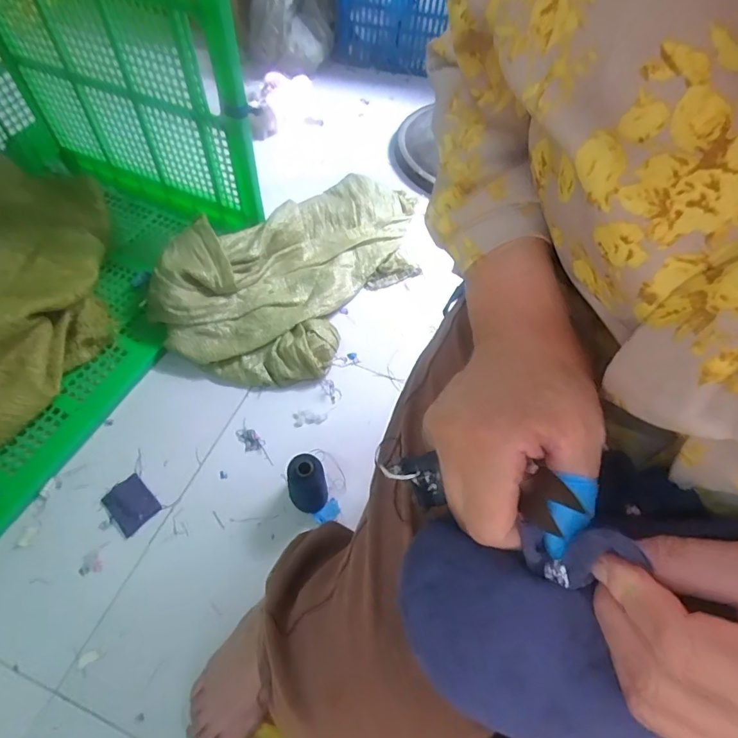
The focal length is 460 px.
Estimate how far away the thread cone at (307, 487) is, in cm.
67.9
